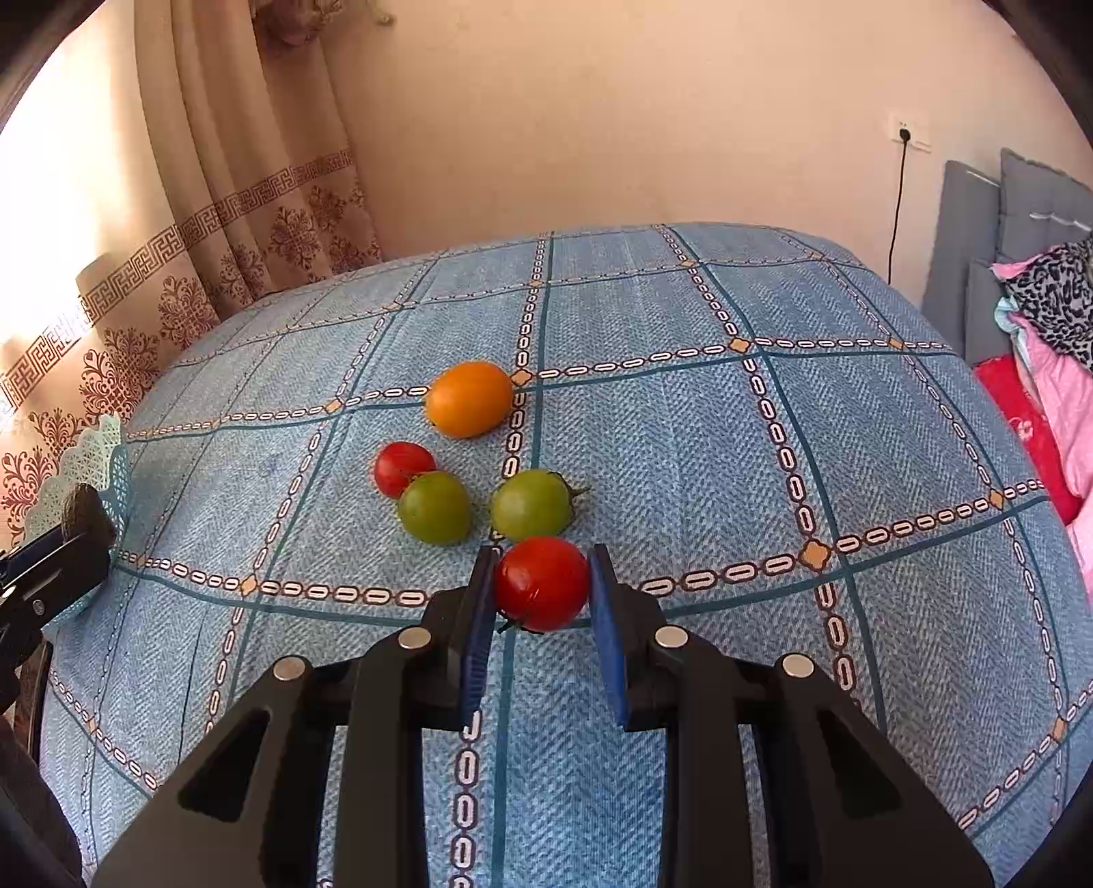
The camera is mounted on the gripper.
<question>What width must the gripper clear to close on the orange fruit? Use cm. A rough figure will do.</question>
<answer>About 4 cm</answer>
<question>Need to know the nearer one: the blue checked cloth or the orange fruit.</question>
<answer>The blue checked cloth</answer>
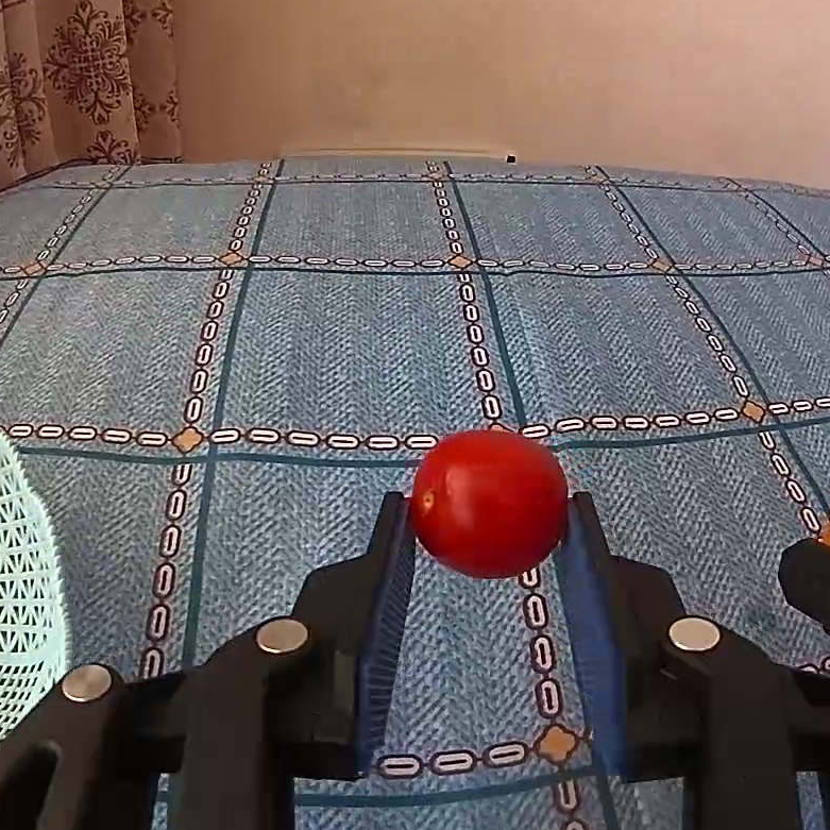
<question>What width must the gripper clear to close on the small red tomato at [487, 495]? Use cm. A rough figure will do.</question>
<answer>About 3 cm</answer>
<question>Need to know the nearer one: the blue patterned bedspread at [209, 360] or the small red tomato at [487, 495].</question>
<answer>The small red tomato</answer>
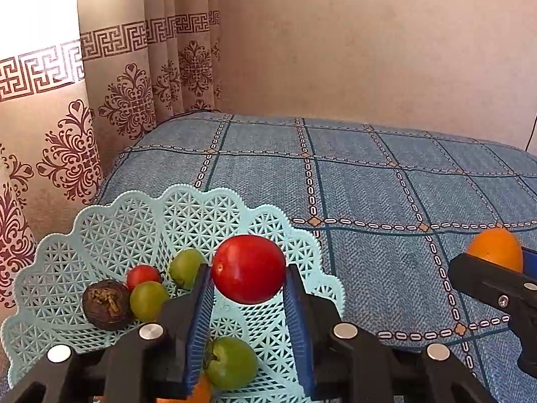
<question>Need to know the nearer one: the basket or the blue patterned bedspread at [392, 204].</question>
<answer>The basket</answer>
